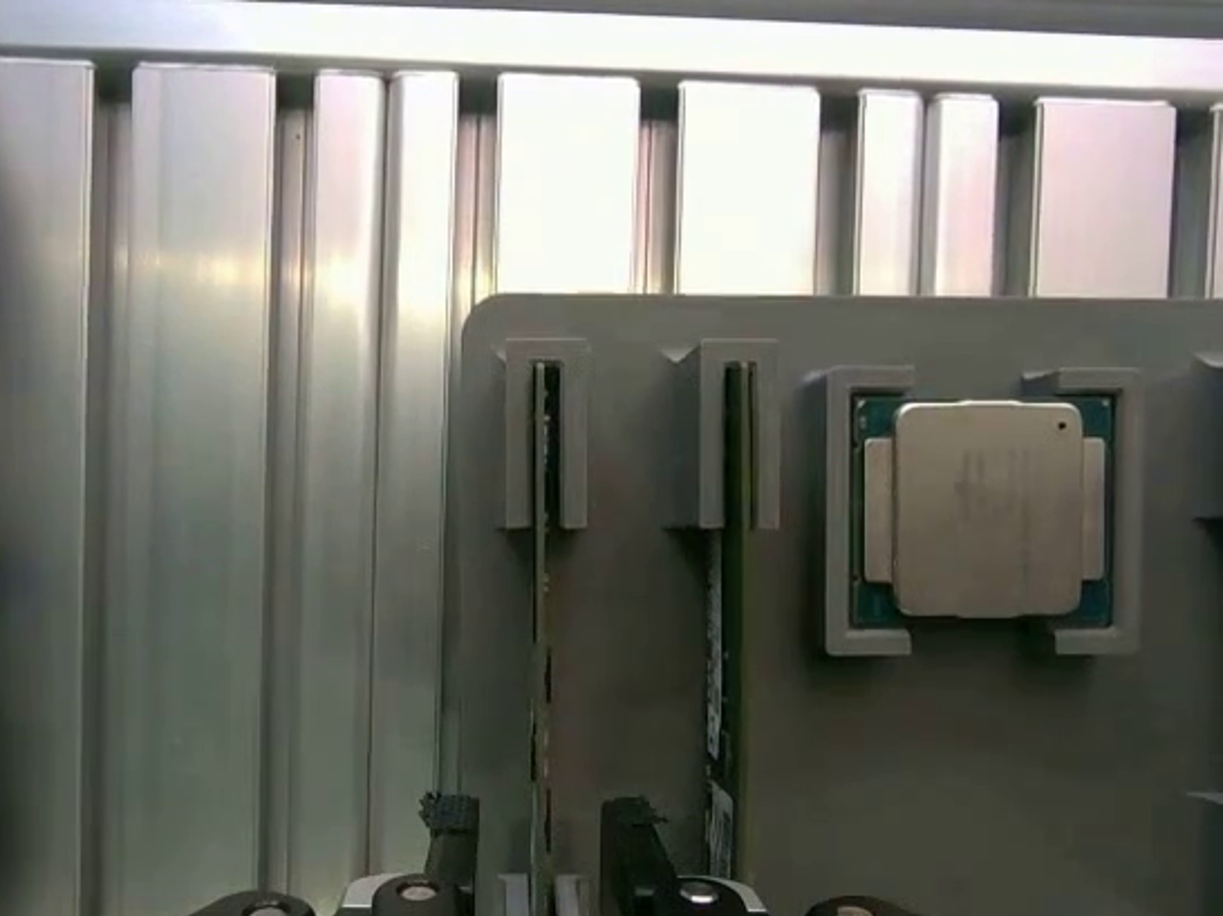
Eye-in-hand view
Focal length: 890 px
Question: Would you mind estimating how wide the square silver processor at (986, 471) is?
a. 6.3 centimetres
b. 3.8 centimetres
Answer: b

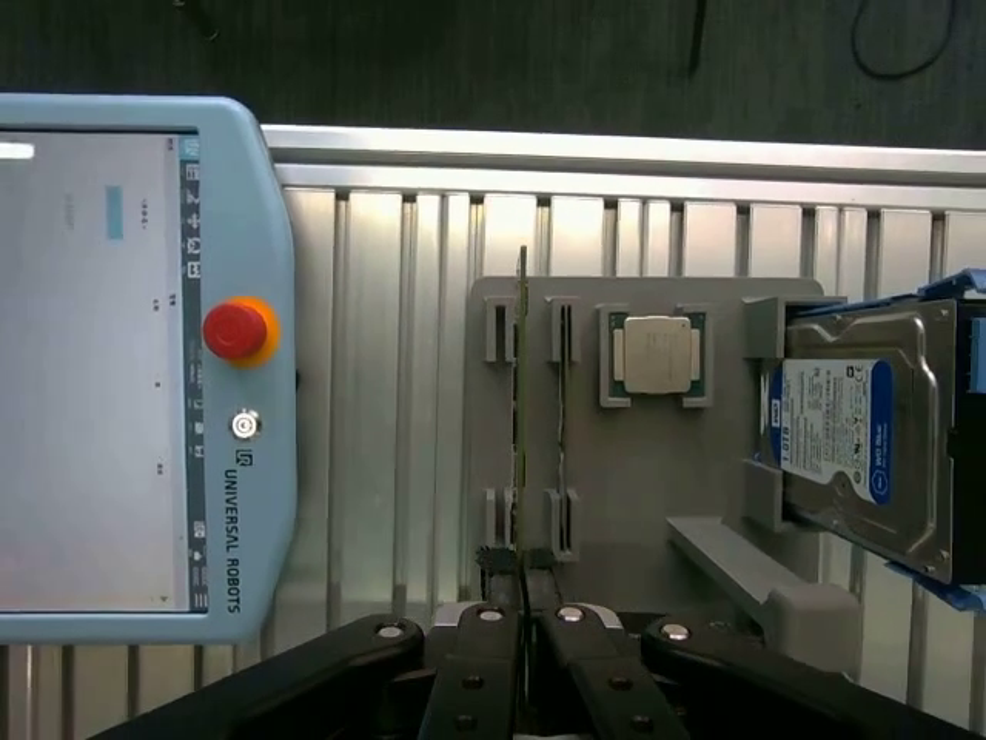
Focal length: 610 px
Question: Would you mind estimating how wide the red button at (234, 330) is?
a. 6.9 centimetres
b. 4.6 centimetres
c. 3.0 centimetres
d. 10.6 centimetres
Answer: c

